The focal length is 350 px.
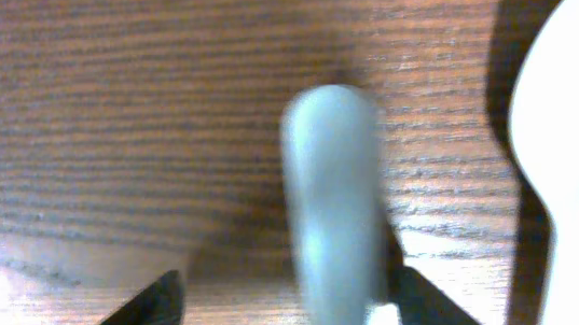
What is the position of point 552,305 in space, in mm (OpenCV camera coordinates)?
(67, 36, 90)

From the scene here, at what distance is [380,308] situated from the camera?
0.329 ft

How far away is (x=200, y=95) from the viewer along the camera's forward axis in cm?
9.0

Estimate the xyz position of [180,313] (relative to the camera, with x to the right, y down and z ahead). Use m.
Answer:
(-0.029, 0.040, 0.092)

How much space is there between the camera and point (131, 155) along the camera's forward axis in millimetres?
92

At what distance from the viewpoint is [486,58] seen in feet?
0.293

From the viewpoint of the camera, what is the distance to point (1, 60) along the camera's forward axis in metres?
0.088

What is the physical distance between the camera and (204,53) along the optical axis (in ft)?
0.289

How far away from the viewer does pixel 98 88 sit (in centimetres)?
8.9

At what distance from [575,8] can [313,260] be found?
8.2 centimetres

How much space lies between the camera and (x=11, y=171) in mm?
92

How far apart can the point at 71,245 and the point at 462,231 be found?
0.356 ft

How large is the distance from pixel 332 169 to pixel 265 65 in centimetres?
3.1

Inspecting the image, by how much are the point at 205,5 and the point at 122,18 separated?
0.021 meters

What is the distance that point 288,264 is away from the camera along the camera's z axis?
0.098 metres

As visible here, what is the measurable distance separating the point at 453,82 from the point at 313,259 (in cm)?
5.8

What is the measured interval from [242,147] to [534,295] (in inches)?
3.62

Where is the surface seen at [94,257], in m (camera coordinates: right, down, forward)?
(-0.055, 0.027, 0.097)
